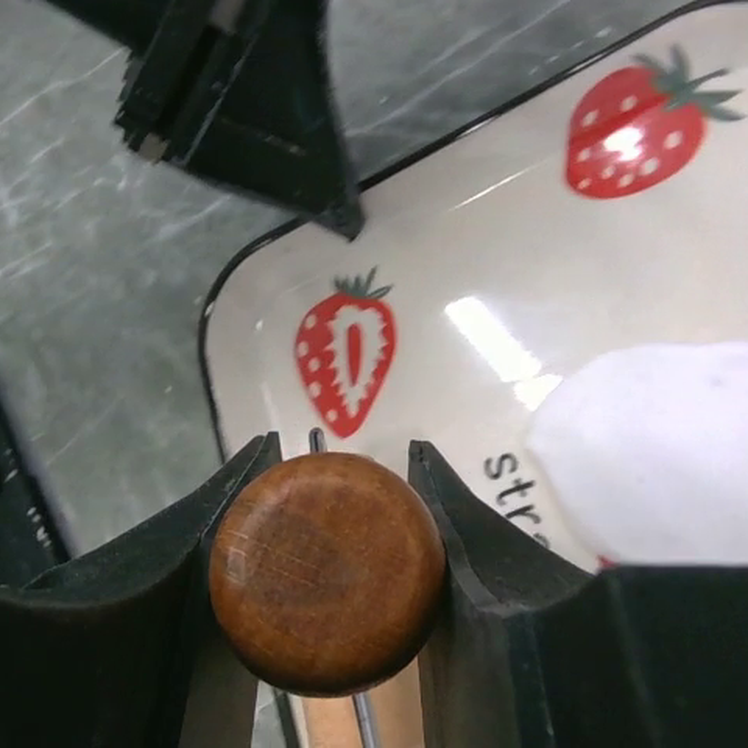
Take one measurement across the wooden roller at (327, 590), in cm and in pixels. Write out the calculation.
True size ≈ 3.0 cm
Edge pixels: (327, 454), (327, 695)
Apparent size = 695 - 454 = 241 px
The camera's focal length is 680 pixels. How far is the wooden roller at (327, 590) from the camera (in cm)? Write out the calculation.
Depth = focal length * true size / apparent size = 680 * 3.0 / 241 = 8.5 cm
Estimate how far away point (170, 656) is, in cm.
7.3
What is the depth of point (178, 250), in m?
0.335
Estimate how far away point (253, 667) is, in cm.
8.3
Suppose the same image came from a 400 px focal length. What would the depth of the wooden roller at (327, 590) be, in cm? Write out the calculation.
Depth = focal length * true size / apparent size = 400 * 3.0 / 241 = 5.0 cm
